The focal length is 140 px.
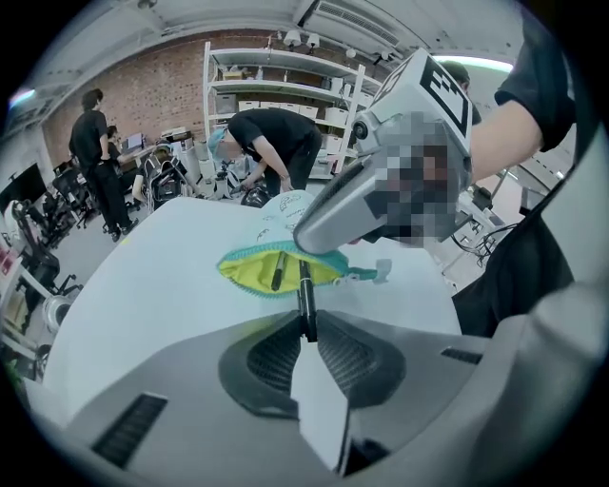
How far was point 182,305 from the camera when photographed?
14.3 cm

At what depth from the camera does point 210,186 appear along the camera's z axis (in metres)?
1.864

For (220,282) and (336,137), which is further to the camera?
(336,137)

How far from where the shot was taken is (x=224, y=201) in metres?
1.659

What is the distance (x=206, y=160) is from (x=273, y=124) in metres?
1.698

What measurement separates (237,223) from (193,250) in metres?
0.102

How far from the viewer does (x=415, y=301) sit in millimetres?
190

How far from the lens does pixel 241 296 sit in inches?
6.70

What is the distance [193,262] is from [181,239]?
7.4 centimetres

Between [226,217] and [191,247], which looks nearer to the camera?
[191,247]

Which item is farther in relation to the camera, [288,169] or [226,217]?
[288,169]

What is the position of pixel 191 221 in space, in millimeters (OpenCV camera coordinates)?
(-243, -46, 258)

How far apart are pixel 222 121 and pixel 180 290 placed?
2.158 m

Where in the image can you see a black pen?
(306, 290)

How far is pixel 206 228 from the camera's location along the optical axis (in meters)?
0.250

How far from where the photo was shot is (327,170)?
2.230 metres

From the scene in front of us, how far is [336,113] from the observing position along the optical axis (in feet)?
5.362

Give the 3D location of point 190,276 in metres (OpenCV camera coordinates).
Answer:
(-0.168, 0.050, 0.175)
